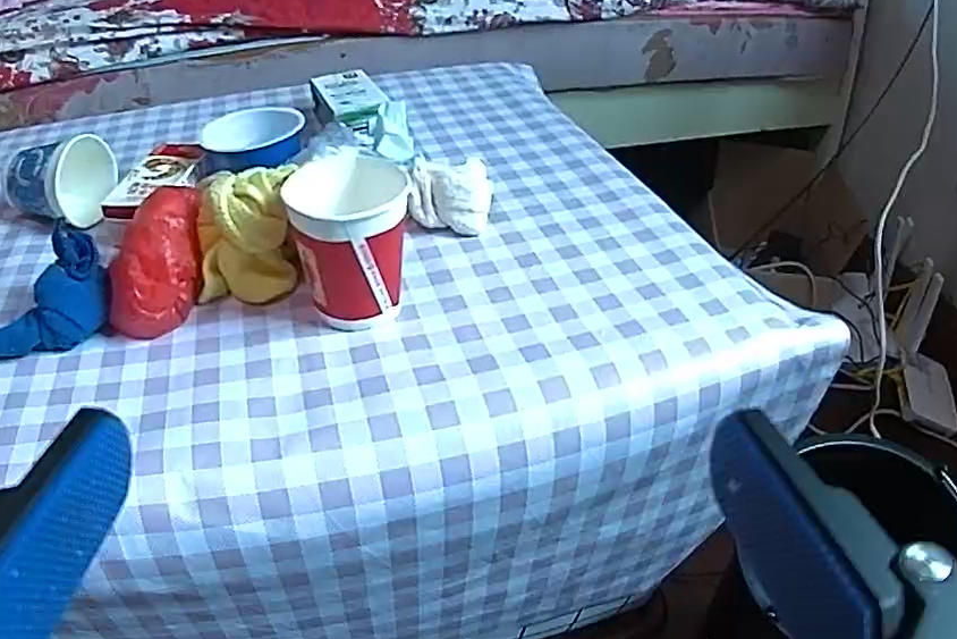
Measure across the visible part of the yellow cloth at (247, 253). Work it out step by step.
Physical size ≈ 8.0 cm
Edges: (246, 170), (248, 302)
Size in pixels = √((248 − 246)² + (302 − 170)²) = 132 px
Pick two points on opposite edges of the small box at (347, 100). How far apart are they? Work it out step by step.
Physical size ≈ 6.7 cm
Edges: (313, 106), (386, 95)
Size in pixels = √((386 − 313)² + (106 − 95)²) = 74 px
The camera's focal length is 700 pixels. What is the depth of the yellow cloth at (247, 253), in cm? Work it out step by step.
Distance = focal length × physical size / size in pixels = 700 × 8.0 / 132 = 42.4 cm
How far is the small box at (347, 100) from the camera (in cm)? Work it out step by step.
Distance = focal length × physical size / size in pixels = 700 × 6.7 / 74 = 63.4 cm
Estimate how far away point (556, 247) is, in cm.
45.2
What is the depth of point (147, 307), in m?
0.372
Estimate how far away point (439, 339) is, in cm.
38.0
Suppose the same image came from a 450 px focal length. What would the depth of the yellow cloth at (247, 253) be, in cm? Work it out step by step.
Distance = focal length × physical size / size in pixels = 450 × 8.0 / 132 = 27.3 cm
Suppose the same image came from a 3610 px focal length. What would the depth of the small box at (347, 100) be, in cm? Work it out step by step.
Distance = focal length × physical size / size in pixels = 3610 × 6.7 / 74 = 326.9 cm
